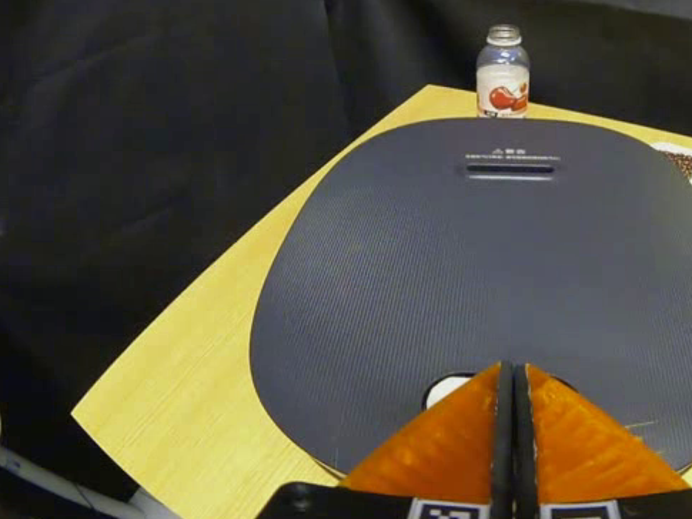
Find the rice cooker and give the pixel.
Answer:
[504,278]

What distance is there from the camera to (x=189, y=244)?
0.898 m

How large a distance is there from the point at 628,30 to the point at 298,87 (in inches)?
23.89

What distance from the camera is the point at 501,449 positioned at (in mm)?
102

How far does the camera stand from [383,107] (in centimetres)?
88.0

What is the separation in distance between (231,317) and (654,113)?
2.228 ft

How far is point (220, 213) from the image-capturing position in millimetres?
901

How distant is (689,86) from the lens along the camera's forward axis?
487 mm

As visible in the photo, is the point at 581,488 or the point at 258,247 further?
the point at 258,247

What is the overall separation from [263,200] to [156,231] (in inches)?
9.60

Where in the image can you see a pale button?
[444,388]

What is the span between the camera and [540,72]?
61.5 cm

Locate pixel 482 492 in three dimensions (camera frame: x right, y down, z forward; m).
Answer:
(0.024, 0.060, 0.087)

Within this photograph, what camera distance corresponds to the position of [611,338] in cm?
15.4

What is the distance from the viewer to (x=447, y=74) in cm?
74.8

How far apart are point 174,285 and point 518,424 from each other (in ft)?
2.996

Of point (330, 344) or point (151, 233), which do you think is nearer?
point (330, 344)

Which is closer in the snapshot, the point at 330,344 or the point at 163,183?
the point at 330,344

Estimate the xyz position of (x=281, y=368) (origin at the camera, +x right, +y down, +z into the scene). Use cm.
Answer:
(-3.0, 5.2, 18.8)
